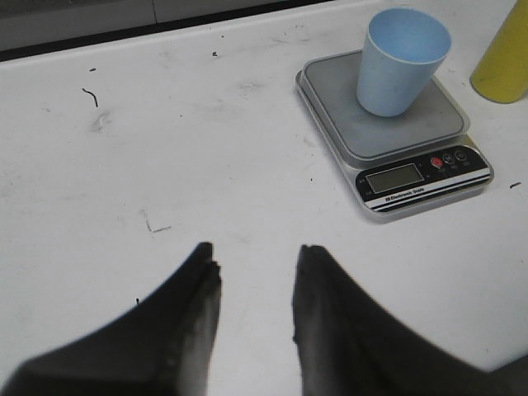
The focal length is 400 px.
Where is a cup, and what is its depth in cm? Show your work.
Pixel: (407, 43)
Endpoints: (365, 40), (426, 82)
Size in pixels = sqrt((426 - 365)**2 + (82 - 40)**2) = 74 px
Physical size ~ 6.8 cm
Depth = focal length * physical size / size in pixels = 400 * 6.8 / 74 = 36.8 cm
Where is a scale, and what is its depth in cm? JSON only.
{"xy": [411, 162], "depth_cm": 40.7}
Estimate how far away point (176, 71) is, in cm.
49.0
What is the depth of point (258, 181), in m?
0.411
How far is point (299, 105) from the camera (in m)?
0.471
